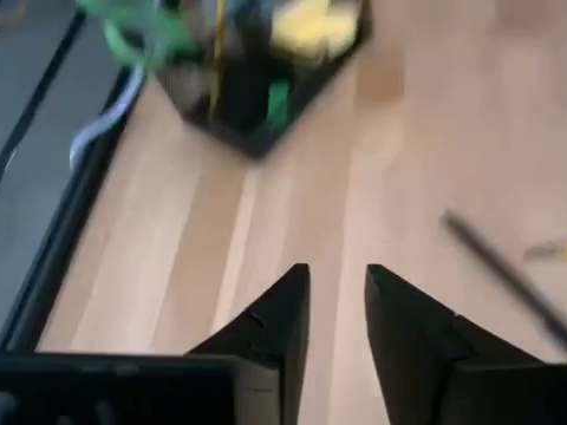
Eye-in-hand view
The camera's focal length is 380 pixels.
Kindly provide the distance between the spot at pixel 300,327 and the spot at pixel 171,302.
A: 11.9 centimetres
B: 26.1 centimetres
Answer: B
What's the range from the camera to the spot at pixel 300,327?
A: 7.6 centimetres
B: 32.9 centimetres
C: 15.8 centimetres
D: 68.6 centimetres
Answer: A
What's the front-to-back distance from the spot at pixel 382,397 to the spot at pixel 221,315, relative to the camera?
A: 4.8 centimetres
B: 20.5 centimetres
C: 9.9 centimetres
Answer: A
I'd like the distance from the camera to the spot at pixel 171,302.
A: 9.6 centimetres
B: 17.4 centimetres
C: 31.4 centimetres
D: 5.3 centimetres
Answer: C
Given 60 centimetres, is the spot at pixel 325,200 nearer the camera than that?
A: Yes
B: No
Answer: A
How far away does the spot at pixel 320,241 sit from the point where this was shot?
A: 31.6 centimetres
B: 87.3 centimetres
C: 52.5 centimetres
Answer: A
How far from the camera would you say the spot at pixel 125,208 is?
A: 215.7 centimetres
B: 36.7 centimetres
C: 119.5 centimetres
D: 66.3 centimetres
Answer: B
